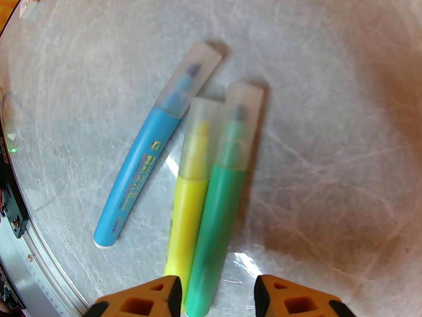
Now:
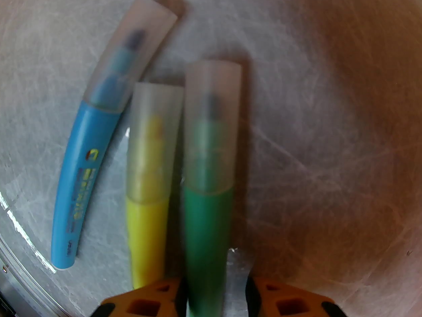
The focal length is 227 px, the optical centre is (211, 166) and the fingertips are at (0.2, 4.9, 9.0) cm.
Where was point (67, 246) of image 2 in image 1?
[114, 223]
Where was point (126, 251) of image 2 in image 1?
[166, 232]
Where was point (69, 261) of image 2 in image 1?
[112, 239]
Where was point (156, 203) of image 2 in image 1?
[198, 181]
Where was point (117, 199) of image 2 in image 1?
[166, 185]
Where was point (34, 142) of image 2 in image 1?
[98, 137]
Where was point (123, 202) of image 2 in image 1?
[172, 186]
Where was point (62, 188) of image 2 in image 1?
[124, 170]
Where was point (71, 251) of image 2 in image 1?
[115, 229]
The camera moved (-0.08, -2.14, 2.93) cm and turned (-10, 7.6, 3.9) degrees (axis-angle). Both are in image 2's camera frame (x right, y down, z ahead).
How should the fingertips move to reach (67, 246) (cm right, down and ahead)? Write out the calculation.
In image 1: (114, 223)
Lens distortion: too large to triangulate
Depth by eye ≈ 8.6 cm
Right of the camera ≈ -7.0 cm
Down from the camera ≈ 3.9 cm
Offset = (right, down, depth) − fingertips = (-7.0, 3.9, 8.6) − (0.2, 4.9, 9.0) = (-7.2, -1.0, -0.4) cm
Would the fingertips close on that exact spot? no
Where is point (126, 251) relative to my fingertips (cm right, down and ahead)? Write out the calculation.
In image 1: (166, 232)
Lens distortion: too large to triangulate
Depth by eye ≈ 9.3 cm
Right of the camera ≈ -3.9 cm
Down from the camera ≈ 3.9 cm
Offset = (right, down, depth) − fingertips = (-3.9, 3.9, 9.3) − (0.2, 4.9, 9.0) = (-4.1, -1.0, 0.3) cm
Would the fingertips close on that exact spot? maybe
